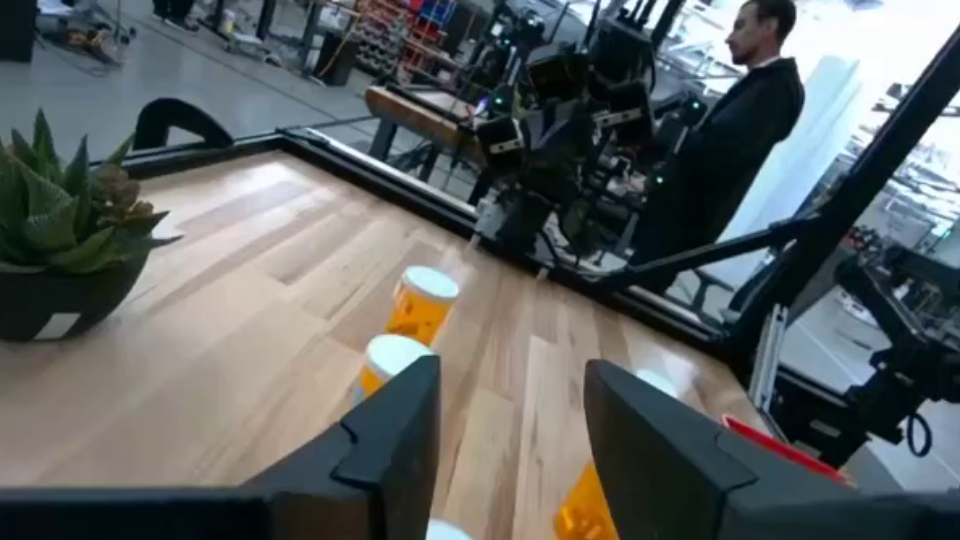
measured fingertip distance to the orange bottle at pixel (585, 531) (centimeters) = 25.0
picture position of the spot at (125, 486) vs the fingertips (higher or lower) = lower
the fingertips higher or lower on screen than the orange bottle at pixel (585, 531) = higher
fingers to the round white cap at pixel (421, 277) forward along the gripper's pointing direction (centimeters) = 29.1
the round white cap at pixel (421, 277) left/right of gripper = left
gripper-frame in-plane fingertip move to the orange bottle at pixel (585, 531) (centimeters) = right by 5.9, then down by 18.8
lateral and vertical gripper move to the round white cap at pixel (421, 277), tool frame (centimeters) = left by 5.1, then down by 7.0
